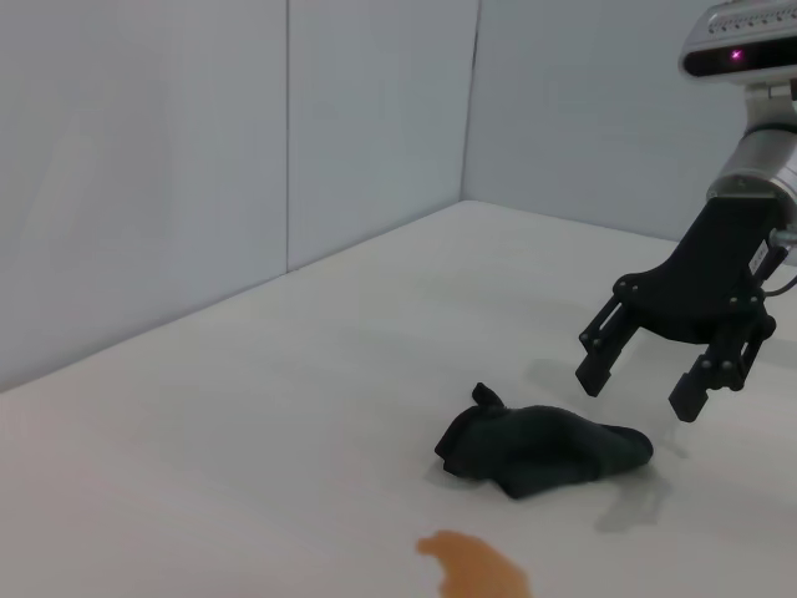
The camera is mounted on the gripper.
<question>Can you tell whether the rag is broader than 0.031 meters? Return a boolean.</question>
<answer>True</answer>
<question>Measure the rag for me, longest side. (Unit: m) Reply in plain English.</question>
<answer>At full length, the rag measures close to 0.112 meters.</answer>
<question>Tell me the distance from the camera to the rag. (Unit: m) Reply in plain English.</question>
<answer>In this image, the depth of the rag is roughly 0.476 meters.</answer>
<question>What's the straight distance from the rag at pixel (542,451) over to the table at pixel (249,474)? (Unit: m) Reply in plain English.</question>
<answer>Going straight from the rag to the table covers 0.182 meters.</answer>
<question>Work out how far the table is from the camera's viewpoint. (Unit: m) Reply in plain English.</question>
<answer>From the viewpoint of this photo, the table is 0.469 meters away.</answer>
